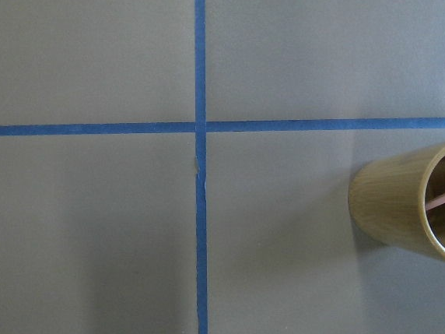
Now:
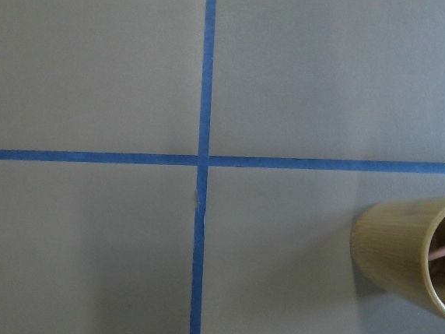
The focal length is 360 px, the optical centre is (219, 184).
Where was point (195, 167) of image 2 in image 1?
[193, 134]
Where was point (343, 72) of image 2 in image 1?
[336, 31]
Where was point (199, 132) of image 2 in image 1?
[195, 99]
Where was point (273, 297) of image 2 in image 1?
[276, 256]
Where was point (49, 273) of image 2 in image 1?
[55, 246]
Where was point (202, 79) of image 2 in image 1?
[195, 44]
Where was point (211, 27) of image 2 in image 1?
out of view
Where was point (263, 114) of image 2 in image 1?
[258, 78]
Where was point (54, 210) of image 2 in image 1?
[55, 184]
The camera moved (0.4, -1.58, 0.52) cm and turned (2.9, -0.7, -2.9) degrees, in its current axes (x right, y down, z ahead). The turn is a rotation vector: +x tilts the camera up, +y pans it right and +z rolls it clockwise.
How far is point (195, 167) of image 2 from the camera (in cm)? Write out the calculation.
Match in image 1: (193, 134)
Lens distortion: small
Corrected for the turn = (193, 134) rotated by (-2.9, 0.7, 2.9) degrees = (200, 151)
Disparity in y = 151 - 167 = -16 px
Pixels from centre = 151 - 184 = -33 px
Depth = (focal length * move down - pixels from centre * move ahead) / disparity = (360 * (-1.58) - (-33) * 0.52) / (-16) = (-568.8 - (-17.16)) / (-16) = -551.64 / (-16) = 34.5 cm
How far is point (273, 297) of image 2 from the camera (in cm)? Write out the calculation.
Match in image 1: (276, 256)
Lens distortion: small
Corrected for the turn = (276, 256) rotated by (-2.9, 0.7, 2.9) degrees = (277, 278)
Disparity in y = 278 - 297 = -19 px
Pixels from centre = 278 - 184 = 94 px
Depth = (focal length * move down - pixels from centre * move ahead) / disparity = (360 * (-1.58) - 94 * 0.52) / (-19) = (-568.8 - 48.88) / (-19) = -617.68 / (-19) = 32.5 cm
